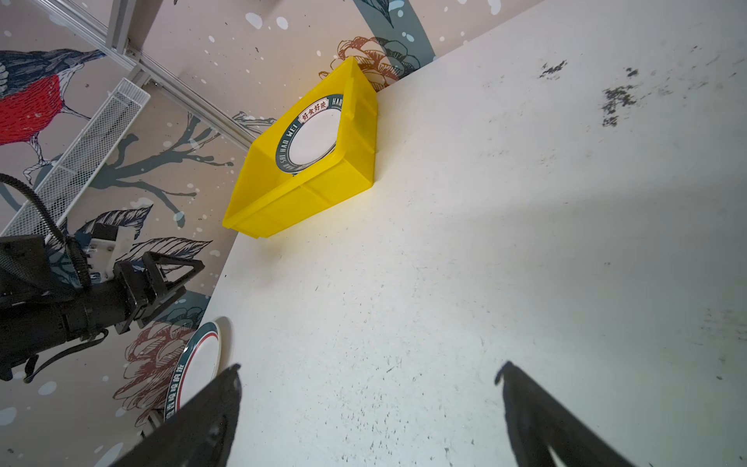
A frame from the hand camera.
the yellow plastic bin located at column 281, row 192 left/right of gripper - Left.
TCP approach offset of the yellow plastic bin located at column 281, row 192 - 0.374 metres.
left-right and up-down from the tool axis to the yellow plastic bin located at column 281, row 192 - 0.153 metres to the left, then 0.063 metres down.
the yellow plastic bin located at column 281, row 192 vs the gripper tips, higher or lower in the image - Higher.
